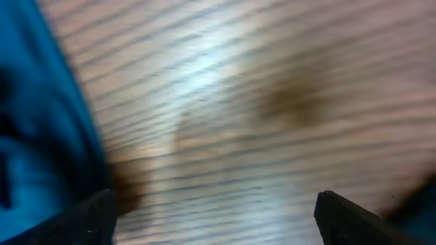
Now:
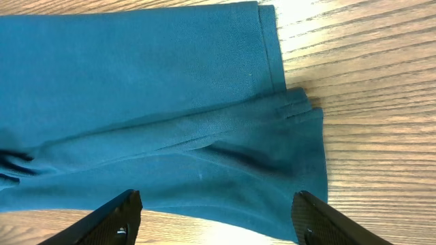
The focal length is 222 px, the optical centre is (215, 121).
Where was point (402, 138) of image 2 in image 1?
[202, 167]
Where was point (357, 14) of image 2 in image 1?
[93, 16]
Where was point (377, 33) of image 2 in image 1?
[123, 36]
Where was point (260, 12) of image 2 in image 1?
out of view
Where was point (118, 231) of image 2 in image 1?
on the gripper
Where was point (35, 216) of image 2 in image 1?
out of view
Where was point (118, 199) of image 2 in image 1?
on the gripper
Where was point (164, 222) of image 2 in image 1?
out of view
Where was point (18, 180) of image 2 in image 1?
out of view
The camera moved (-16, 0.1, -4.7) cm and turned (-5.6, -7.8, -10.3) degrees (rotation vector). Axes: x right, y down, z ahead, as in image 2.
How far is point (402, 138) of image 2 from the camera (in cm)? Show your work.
Same point in image 1: (202, 167)
Lens distortion: small
Without the rotation = (202, 167) rotated by (5.6, 7.8, 10.3) degrees = (226, 144)
Disparity in x = 226 - 402 = -176 px
Pixels from centre = 226 - 215 = 11 px
Depth = (focal length * move right - pixels from centre * move ahead) / disparity = (222 * (-16) - 11 * (-4.7)) / (-176) = (-3552 - (-51.7)) / (-176) = -3500.3 / (-176) = 19.9 cm
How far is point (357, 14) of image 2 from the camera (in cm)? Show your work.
Same point in image 1: (93, 16)
Lens distortion: small
Without the rotation = (93, 16) rotated by (5.6, 7.8, 10.3) degrees = (146, -23)
Disparity in x = 146 - 357 = -211 px
Pixels from centre = 146 - 215 = -69 px
Depth = (focal length * move right - pixels from centre * move ahead) / disparity = (222 * (-16) - (-69) * (-4.7)) / (-211) = (-3552 - 324.3) / (-211) = -3876.3 / (-211) = 18.4 cm
